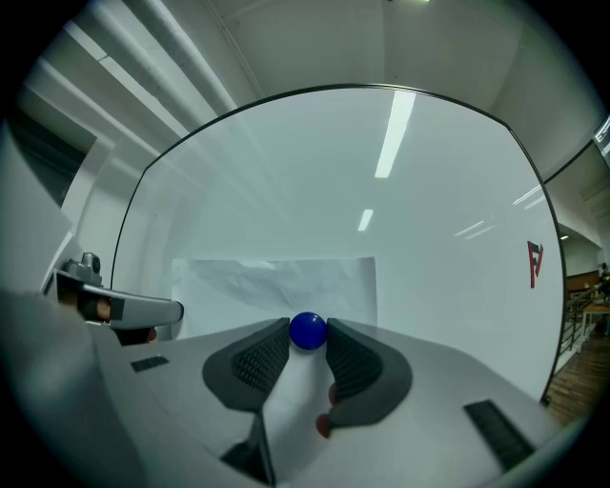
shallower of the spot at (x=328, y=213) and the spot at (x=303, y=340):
spot at (x=303, y=340)
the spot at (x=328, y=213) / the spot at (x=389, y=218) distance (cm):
5
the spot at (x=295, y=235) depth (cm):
13
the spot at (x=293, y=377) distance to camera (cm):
9
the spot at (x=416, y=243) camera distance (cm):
10
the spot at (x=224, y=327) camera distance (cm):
12
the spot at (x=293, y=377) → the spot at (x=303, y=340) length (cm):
4
